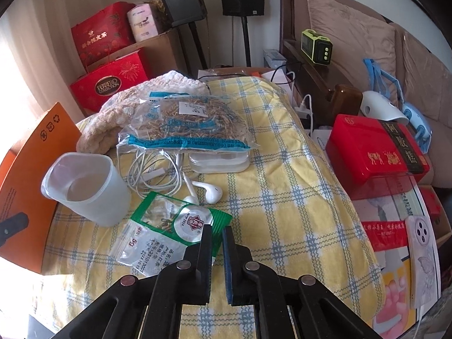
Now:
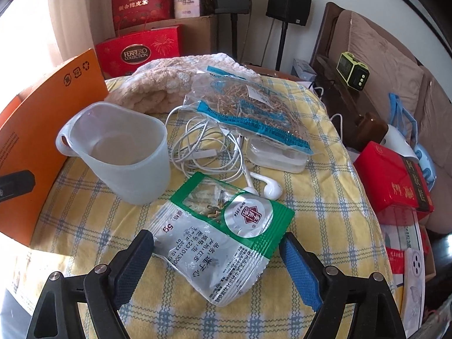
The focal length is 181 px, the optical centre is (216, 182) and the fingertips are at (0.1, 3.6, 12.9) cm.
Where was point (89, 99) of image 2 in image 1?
[65, 145]
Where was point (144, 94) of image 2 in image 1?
[103, 133]
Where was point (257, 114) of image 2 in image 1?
[184, 129]
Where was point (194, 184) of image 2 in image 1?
[148, 202]
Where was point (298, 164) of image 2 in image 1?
[238, 163]
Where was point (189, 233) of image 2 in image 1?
[149, 244]
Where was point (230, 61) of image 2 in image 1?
[179, 77]
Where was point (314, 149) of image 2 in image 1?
[252, 144]
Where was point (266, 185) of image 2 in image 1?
[206, 191]
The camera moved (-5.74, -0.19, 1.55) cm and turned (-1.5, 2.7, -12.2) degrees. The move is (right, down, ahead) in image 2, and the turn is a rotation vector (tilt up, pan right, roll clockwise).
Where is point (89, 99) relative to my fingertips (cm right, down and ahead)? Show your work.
Match in image 1: (65, 145)
Lens distortion: too large to triangulate
Depth ≈ 17.2 cm
Right of the camera ≈ -16.4 cm
Down from the camera ≈ -10.8 cm
Offset = (right, down, depth) - fingertips = (-16.4, -10.8, 17.2) - (0.1, 3.6, 12.9) = (-16.5, -14.4, 4.3) cm
Between the fingers? no
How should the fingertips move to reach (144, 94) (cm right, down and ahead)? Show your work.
Match in image 1: (103, 133)
Lens distortion: too large to triangulate
Depth ≈ 16.5 cm
Right of the camera ≈ -7.7 cm
Down from the camera ≈ -9.4 cm
Offset = (right, down, depth) - fingertips = (-7.7, -9.4, 16.5) - (0.1, 3.6, 12.9) = (-7.8, -13.0, 3.6) cm
Between the fingers? no
